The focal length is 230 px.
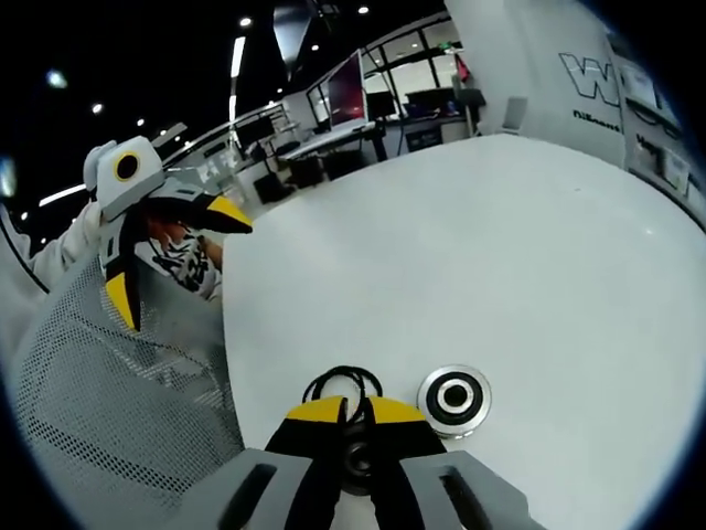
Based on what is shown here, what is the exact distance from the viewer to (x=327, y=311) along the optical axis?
20.7 centimetres

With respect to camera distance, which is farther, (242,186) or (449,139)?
(242,186)

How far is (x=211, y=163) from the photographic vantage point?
3639mm

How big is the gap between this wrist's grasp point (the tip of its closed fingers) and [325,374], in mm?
40

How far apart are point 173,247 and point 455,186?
68.3 centimetres

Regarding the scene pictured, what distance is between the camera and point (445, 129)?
167.5 cm

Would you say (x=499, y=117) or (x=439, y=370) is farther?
(x=499, y=117)

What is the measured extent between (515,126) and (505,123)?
4.11 inches

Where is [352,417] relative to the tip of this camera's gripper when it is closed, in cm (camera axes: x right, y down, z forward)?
(-0.6, 2.3, 0.2)

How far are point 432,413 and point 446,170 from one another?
46.5cm

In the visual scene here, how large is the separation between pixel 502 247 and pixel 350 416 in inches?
8.40

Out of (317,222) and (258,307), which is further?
(317,222)

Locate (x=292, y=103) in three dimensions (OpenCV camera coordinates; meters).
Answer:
(-1.295, -3.639, 3.642)

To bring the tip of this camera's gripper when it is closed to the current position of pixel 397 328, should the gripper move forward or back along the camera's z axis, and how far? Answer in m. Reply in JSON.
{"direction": "forward", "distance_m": 0.049}

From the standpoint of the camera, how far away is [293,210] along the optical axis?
1.497 feet

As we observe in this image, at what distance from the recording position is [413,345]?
0.16 meters

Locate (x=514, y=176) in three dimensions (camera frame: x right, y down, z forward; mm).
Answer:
(311, -206, 347)

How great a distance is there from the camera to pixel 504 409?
104 mm

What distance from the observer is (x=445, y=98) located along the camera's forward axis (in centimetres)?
184.9

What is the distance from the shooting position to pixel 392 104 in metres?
2.05

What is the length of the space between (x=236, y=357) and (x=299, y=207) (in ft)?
1.15

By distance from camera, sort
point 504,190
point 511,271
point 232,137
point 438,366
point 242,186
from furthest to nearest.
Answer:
point 232,137 → point 242,186 → point 504,190 → point 511,271 → point 438,366

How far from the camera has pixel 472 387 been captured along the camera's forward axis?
4.18 inches

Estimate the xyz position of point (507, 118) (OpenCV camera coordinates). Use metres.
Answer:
(1.340, -1.433, 1.358)

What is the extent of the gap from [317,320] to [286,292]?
0.212 feet

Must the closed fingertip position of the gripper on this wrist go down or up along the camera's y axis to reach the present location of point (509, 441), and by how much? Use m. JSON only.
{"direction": "down", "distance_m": 0.029}

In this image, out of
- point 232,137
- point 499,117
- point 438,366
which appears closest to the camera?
point 438,366
